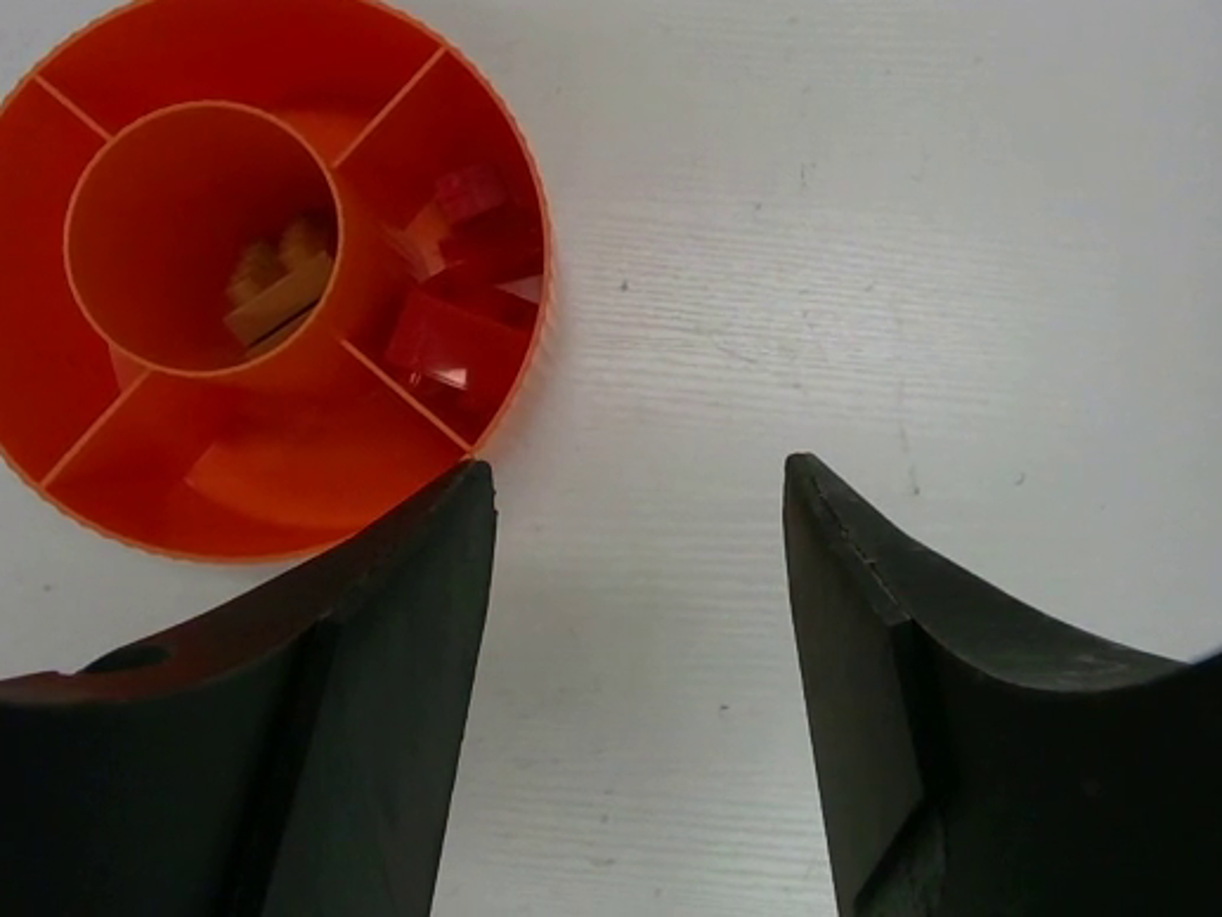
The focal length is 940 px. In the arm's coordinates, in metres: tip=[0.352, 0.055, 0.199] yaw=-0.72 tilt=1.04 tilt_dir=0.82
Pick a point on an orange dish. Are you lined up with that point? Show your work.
Orange dish: at (5, 256)
Going straight down, the gripper lands at: (636, 497)
Offset right in the picture ≈ -0.160 m
Offset up in the picture ≈ 0.062 m
Picture right, in the arm's axes = (cos(yaw), sin(yaw)) = (cos(-0.72), sin(-0.72)) = (0.752, -0.659)
Picture up, in the arm's axes = (-sin(yaw), cos(yaw)) = (0.659, 0.752)
Move = offset right × picture right + offset up × picture up = -0.160 × (0.752, -0.659) + 0.062 × (0.659, 0.752) = (-0.079, 0.152) m
New position = tip + move = (0.352, 0.055) + (-0.079, 0.152) = (0.273, 0.207) m
Length of the move = √((-0.079)² + 0.152²) = 0.171 m
Lined up (within 0.02 m)? 0.171 ≥ 0.02, so no
